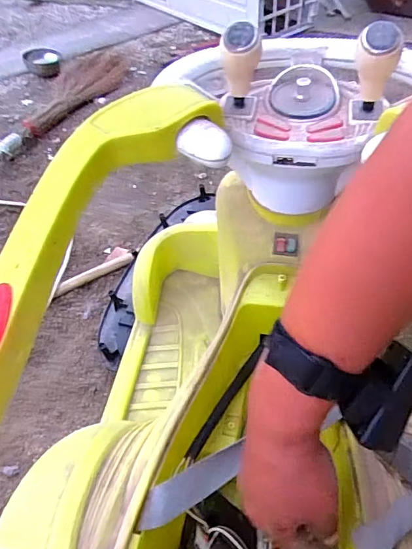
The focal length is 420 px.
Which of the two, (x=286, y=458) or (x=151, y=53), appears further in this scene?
(x=151, y=53)

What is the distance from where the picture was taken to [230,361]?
46.5 cm

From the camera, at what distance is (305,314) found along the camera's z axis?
253 millimetres

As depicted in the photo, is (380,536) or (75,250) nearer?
(380,536)

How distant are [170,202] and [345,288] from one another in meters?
0.762

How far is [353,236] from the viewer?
0.225 meters

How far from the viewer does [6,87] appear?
135.0cm

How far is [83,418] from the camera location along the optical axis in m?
0.656

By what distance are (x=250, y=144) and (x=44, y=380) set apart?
20.90 inches

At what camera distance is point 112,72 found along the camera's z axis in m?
1.343

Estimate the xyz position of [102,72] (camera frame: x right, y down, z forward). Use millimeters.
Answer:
(-326, -637, 1336)

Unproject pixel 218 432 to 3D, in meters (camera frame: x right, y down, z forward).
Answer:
(0.014, 0.175, 0.469)

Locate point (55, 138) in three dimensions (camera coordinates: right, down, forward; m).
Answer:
(-0.414, -0.374, 1.171)

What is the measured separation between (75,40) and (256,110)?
60.54 inches

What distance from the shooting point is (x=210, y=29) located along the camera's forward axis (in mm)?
1508

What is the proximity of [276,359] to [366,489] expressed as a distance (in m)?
0.167

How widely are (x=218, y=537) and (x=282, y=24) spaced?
1587 mm

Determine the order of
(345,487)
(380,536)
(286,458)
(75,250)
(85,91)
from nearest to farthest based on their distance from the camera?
1. (286,458)
2. (380,536)
3. (345,487)
4. (75,250)
5. (85,91)

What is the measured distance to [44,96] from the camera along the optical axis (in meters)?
1.325

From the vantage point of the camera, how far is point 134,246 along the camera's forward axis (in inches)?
35.39

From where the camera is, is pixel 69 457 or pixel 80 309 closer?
pixel 69 457

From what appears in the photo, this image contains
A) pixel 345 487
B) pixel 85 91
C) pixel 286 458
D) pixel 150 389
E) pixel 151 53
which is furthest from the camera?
pixel 151 53

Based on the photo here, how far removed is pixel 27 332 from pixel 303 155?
0.839ft
